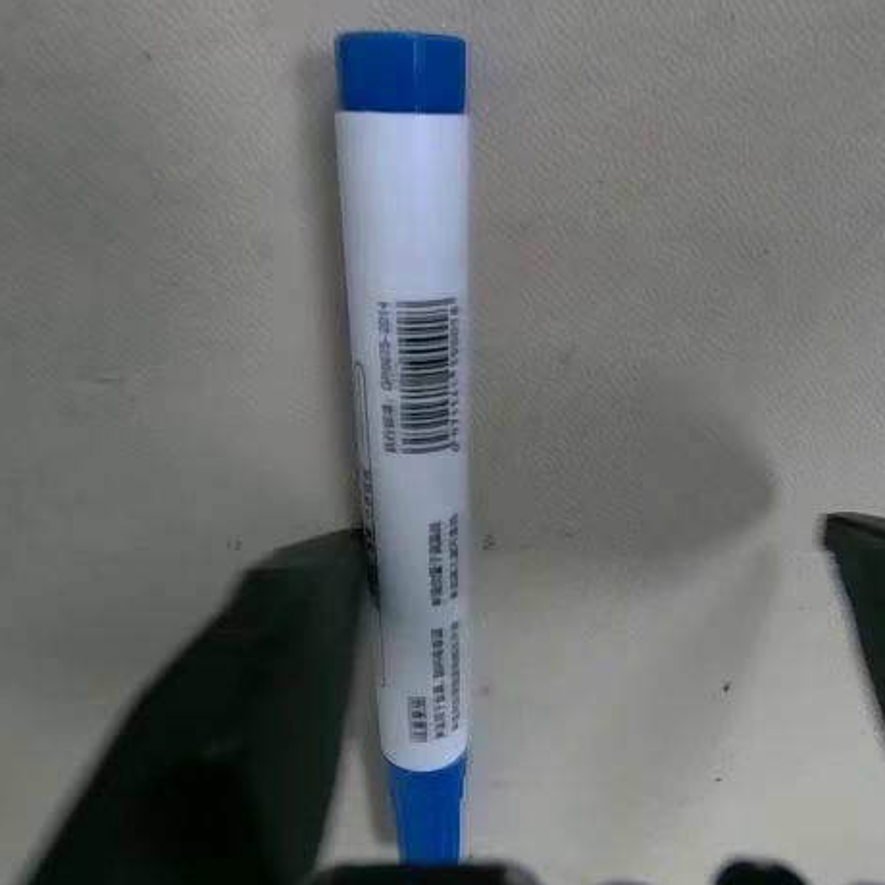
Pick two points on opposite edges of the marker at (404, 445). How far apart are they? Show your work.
True size ≈ 1.4 cm
Edge pixels: (357, 446), (467, 445)
Apparent size = √((467 - 357)² + (446 - 445)²) = 110 px
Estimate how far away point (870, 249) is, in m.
0.105
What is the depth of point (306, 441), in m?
0.105
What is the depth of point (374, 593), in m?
0.110
